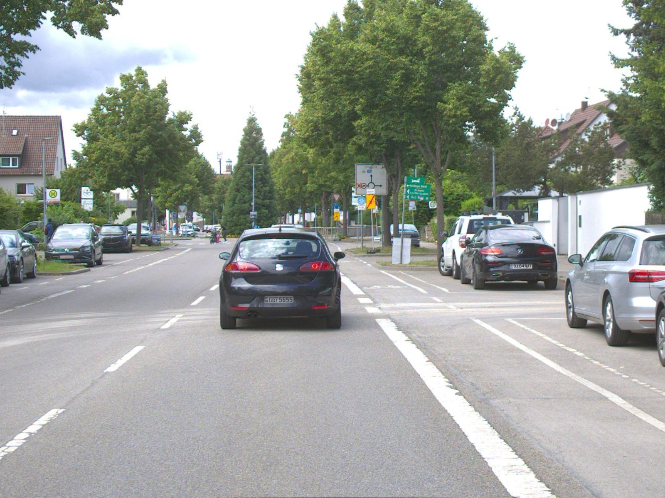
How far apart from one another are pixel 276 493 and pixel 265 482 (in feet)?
1.03

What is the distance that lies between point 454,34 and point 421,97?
7.41ft

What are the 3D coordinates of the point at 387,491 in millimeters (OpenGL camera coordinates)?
(319, -1390, -8201)

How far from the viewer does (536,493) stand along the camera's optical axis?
26.8ft

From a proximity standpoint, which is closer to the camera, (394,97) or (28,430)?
(28,430)

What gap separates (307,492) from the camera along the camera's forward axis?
8153 millimetres

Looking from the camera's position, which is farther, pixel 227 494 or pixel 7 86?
pixel 7 86

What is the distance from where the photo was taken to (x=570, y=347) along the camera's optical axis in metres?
17.5

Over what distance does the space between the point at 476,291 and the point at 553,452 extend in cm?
2029

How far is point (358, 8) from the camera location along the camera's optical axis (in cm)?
7015

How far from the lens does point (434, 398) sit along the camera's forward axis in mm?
12509

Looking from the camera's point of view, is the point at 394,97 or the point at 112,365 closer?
the point at 112,365

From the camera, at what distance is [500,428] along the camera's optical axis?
10.7 meters

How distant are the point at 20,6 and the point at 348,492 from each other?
892 inches

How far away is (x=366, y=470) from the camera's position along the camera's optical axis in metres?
8.86

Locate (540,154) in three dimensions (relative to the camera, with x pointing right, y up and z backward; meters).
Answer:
(8.98, 4.06, -61.60)

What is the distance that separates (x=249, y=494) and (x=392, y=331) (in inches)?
464

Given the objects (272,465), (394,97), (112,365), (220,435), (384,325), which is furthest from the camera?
(394,97)

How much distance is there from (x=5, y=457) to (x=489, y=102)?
1416 inches

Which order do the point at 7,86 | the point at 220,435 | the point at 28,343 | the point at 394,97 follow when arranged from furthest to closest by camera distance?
the point at 394,97 → the point at 7,86 → the point at 28,343 → the point at 220,435

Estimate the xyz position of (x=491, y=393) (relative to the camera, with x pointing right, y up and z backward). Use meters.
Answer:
(1.44, -1.30, -12.90)

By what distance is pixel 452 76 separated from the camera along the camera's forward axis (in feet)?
148

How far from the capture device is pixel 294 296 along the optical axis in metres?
19.1
